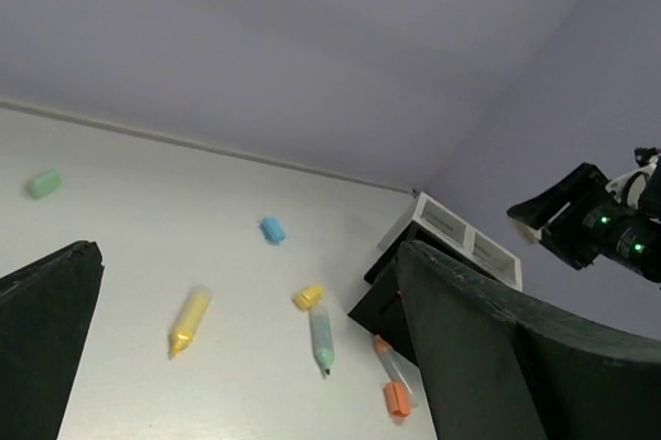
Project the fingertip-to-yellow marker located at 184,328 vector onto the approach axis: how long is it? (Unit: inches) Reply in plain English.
The yellow marker located at 184,328: 5.7 in.
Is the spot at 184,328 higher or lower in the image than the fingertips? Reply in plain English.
In the image, the spot at 184,328 appears lower than the fingertips.
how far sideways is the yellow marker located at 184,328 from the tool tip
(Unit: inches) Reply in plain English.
3.2 in to the left, more or less.
